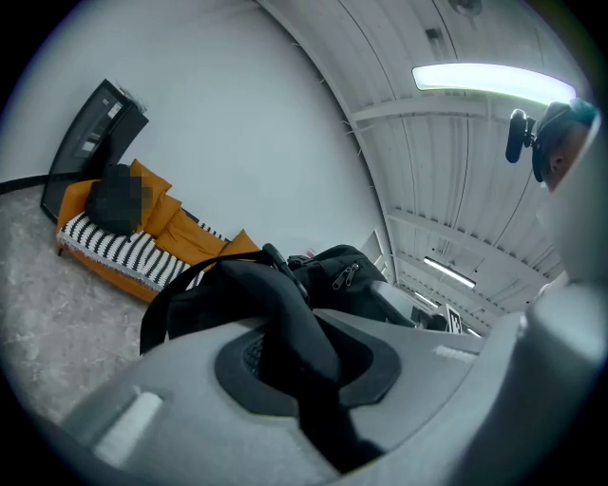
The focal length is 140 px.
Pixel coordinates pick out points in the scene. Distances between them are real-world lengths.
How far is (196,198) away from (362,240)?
3051 millimetres

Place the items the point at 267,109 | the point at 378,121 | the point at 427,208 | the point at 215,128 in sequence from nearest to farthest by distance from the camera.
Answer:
the point at 215,128
the point at 267,109
the point at 378,121
the point at 427,208

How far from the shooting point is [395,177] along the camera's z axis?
2147mm

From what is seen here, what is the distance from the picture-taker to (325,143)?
171.2 centimetres

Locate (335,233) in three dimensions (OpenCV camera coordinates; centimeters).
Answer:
(52.8, -13.3, 247.7)

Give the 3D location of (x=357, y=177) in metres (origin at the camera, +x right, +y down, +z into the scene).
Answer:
(0.897, -1.085, 2.286)

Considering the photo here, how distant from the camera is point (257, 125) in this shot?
3.962 ft

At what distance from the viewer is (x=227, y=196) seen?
52.27 inches

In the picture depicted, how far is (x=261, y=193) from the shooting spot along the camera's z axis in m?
1.522

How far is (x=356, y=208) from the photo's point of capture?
8.398 feet

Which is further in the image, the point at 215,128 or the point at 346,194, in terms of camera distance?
the point at 346,194

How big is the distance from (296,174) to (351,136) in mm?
1182

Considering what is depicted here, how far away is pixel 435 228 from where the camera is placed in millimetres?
2175

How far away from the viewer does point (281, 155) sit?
147.5 cm

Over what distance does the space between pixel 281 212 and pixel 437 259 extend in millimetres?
4009

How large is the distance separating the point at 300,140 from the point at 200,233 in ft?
4.942

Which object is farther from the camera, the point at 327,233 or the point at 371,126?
the point at 327,233

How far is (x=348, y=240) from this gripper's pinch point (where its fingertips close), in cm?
279.3

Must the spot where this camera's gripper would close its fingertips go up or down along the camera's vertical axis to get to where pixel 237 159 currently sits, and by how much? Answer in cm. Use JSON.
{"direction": "up", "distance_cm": 86.1}

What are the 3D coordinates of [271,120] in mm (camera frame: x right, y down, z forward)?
(-369, -1295, 1249)

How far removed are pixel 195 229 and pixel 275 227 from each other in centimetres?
90.7

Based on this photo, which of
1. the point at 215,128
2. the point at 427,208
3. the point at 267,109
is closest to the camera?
the point at 215,128

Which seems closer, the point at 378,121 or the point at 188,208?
the point at 188,208

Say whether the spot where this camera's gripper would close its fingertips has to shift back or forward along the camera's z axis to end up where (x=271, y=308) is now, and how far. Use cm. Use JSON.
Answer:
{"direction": "back", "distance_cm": 2.4}

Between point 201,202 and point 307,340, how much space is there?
1.582 metres

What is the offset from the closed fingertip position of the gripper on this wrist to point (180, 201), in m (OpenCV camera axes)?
(-1.187, -0.422, 0.971)

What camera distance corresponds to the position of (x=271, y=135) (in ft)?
4.331
